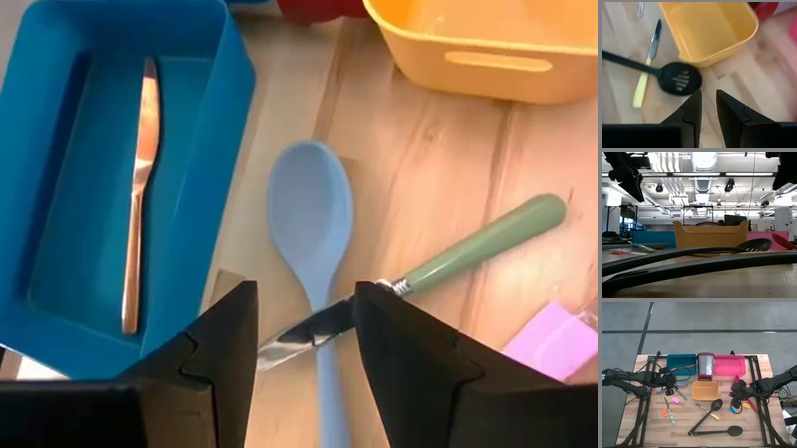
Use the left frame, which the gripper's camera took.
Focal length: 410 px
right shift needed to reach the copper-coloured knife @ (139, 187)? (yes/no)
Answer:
no
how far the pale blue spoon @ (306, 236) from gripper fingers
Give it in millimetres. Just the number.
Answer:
154
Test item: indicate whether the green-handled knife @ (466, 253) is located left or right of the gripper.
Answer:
right
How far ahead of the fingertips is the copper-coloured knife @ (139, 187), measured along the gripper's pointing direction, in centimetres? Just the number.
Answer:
21.6
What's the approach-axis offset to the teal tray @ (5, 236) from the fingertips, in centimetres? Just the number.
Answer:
20.7
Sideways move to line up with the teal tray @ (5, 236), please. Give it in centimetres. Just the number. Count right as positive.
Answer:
-22.7
